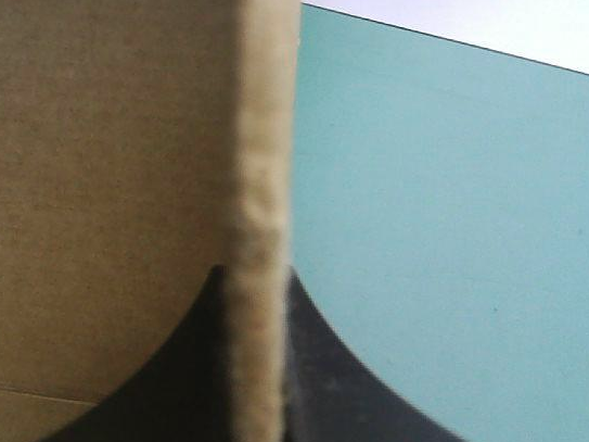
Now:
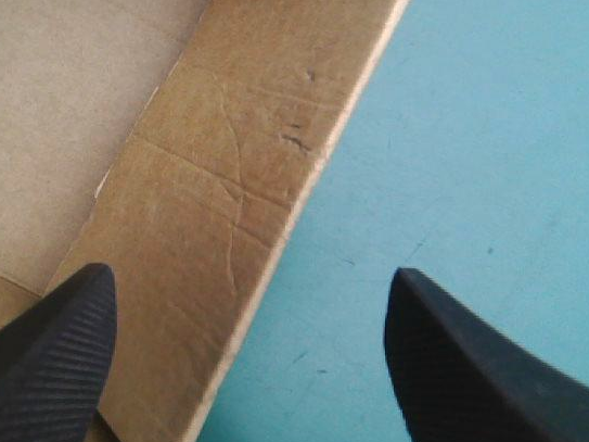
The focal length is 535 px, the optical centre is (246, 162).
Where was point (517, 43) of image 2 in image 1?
[453, 399]
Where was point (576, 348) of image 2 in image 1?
out of view
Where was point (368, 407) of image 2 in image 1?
out of view
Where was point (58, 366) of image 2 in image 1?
on the gripper
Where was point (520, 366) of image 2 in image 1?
on the gripper
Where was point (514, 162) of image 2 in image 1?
out of view
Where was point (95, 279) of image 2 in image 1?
on the gripper
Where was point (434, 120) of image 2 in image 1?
out of view
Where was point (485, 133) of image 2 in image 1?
out of view
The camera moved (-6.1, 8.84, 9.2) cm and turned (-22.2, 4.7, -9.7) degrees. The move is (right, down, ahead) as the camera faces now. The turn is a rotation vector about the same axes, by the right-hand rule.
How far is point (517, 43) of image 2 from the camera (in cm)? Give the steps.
Match in image 1: (453, 399)
Lens distortion: small
Corrected for the turn = (453, 399) rotated by (22.2, -4.7, 9.7) degrees = (366, 199)
Parallax in y = 199 - 43 = 156 px
Pixels from centre = 199 - 162 = 37 px
Depth = (focal length × move down - pixels from centre × move ahead) / parallax = (535 × 8.84 - 37 × 9.2) / 156 = (4729.4 - 340.4) / 156 = 4389 / 156 = 28.1 cm
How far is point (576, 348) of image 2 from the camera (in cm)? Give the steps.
Match in image 1: out of view, so can't triangulate
Depth ≈ 27.4 cm
